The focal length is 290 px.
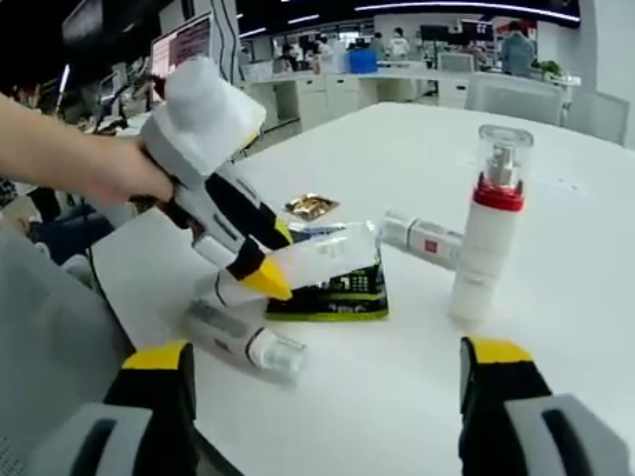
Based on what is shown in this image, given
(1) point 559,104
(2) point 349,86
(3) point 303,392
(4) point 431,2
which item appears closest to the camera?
(3) point 303,392

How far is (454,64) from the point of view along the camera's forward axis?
2.49 meters

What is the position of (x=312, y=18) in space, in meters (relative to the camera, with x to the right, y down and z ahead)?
(-0.132, -4.219, 4.433)

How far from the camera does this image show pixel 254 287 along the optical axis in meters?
0.24

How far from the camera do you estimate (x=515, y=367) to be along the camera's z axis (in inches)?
2.68

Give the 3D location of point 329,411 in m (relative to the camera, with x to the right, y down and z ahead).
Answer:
(0.007, 0.129, 0.186)

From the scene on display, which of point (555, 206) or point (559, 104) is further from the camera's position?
point (559, 104)

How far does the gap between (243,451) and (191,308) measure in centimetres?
16.7

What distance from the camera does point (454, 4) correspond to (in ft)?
12.05

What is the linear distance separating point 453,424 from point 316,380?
0.11m

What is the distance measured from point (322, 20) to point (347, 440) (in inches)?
240.21

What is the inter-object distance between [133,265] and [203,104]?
318 millimetres

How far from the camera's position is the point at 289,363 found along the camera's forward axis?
21.2cm

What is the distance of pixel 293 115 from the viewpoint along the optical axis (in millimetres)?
3794

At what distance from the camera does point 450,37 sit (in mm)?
3564

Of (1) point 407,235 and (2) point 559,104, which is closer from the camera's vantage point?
(1) point 407,235

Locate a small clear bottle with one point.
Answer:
[246, 342]

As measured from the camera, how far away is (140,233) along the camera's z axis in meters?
0.44
